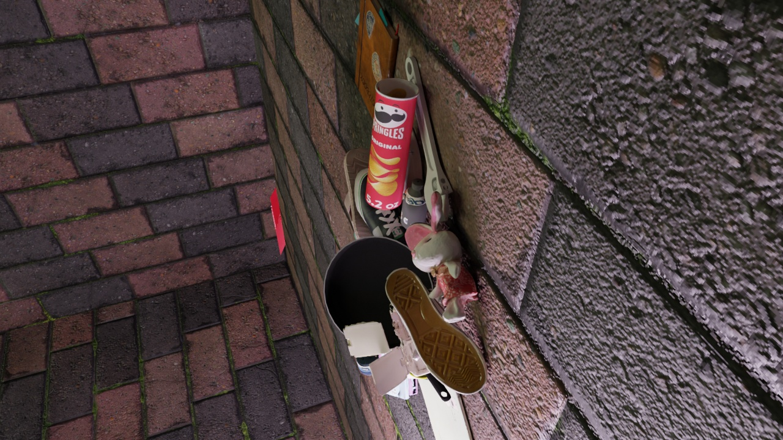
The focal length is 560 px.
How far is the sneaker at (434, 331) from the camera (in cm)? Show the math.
Edge pixels: (386, 280), (480, 390)
Physical size across the line of sight ≈ 24.8 cm
Size in pixels = √((480 - 386)² + (390 - 280)²) = 145 px
Distance from the camera = focal length · physical size / size in pixels = 560 · 24.8 / 145 = 95.8 cm
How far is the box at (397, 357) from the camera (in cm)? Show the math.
Edge pixels: (355, 324), (390, 394)
Physical size across the line of sight ≈ 14.0 cm
Size in pixels = √((390 - 355)² + (394 - 324)²) = 78 px
Distance from the camera = focal length · physical size / size in pixels = 560 · 14.0 / 78 = 100.5 cm
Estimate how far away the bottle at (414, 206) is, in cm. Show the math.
Edge pixels: (413, 179), (419, 223)
Physical size across the line of sight ≈ 7.9 cm
Size in pixels = √((419 - 413)² + (223 - 179)²) = 44 px
Distance from the camera = focal length · physical size / size in pixels = 560 · 7.9 / 44 = 100.5 cm
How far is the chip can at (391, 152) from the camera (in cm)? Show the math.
Edge pixels: (398, 78), (386, 210)
Physical size across the line of sight ≈ 22.4 cm
Size in pixels = √((398 - 386)² + (210 - 78)²) = 133 px
Distance from the camera = focal length · physical size / size in pixels = 560 · 22.4 / 133 = 94.3 cm
